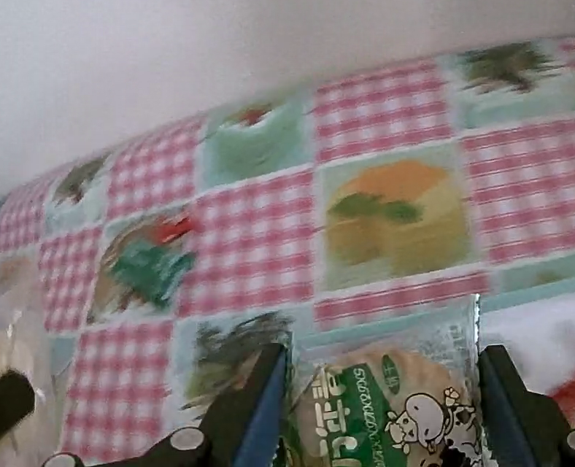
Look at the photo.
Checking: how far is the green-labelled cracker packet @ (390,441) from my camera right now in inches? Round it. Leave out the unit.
3
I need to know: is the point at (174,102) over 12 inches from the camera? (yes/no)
yes
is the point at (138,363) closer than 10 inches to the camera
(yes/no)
no
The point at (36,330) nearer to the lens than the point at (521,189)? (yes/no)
no
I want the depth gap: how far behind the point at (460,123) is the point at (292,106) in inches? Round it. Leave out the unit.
3
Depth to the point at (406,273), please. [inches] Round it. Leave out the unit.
12
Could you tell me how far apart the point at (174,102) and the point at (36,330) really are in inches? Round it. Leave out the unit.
12
